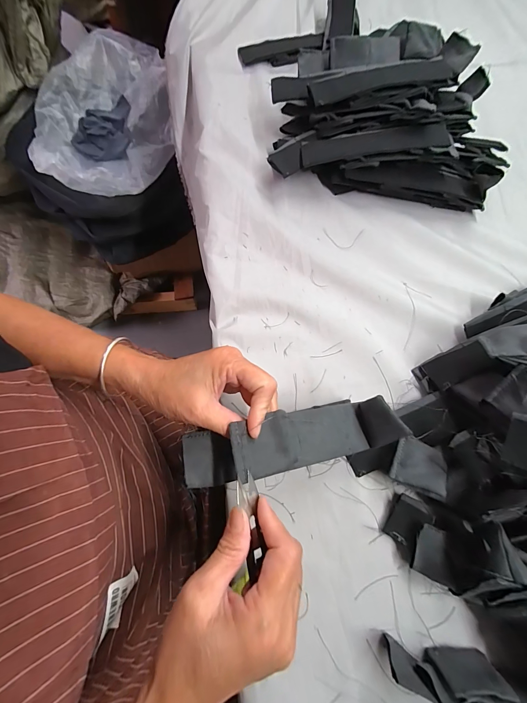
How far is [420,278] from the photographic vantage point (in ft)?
1.277

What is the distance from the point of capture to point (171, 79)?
0.519m

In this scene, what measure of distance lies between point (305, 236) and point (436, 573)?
15.58 inches

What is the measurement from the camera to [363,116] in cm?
39.3

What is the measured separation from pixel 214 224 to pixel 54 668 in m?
0.422

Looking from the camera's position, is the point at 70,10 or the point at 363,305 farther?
the point at 70,10

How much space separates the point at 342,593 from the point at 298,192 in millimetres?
479

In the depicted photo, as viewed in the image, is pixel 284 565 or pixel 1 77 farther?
pixel 1 77

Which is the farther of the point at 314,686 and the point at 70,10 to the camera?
the point at 70,10

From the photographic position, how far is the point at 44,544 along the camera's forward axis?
0.599 ft

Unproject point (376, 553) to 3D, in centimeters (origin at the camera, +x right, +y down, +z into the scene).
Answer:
(11.3, 20.1, 30.1)

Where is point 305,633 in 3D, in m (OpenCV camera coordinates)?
(0.039, 0.259, 0.277)

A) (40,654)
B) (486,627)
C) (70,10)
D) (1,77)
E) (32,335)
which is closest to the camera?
(40,654)

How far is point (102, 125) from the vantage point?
75.1 cm

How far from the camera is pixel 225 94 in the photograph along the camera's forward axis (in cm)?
46.4

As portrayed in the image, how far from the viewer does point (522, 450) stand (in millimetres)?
237

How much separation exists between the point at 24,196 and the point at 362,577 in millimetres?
1501

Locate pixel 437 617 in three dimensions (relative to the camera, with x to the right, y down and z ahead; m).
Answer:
(0.166, 0.253, 0.287)

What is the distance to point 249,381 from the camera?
23.1 cm

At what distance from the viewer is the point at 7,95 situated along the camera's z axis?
2.511 ft

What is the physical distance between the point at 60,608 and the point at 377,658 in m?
0.275

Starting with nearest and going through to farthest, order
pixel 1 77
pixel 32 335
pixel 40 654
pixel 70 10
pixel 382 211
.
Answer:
1. pixel 40 654
2. pixel 32 335
3. pixel 382 211
4. pixel 1 77
5. pixel 70 10

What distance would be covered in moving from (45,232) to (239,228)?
3.583 ft
